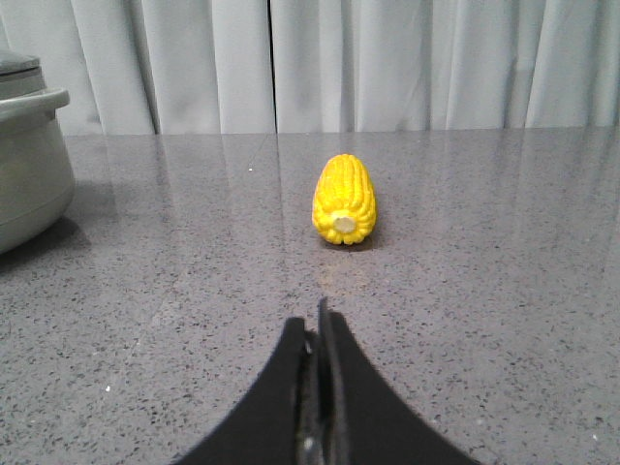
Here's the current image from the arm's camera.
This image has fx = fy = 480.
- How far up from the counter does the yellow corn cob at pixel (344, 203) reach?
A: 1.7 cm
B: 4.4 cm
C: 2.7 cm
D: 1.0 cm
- B
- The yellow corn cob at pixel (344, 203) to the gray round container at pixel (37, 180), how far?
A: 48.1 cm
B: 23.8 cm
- B
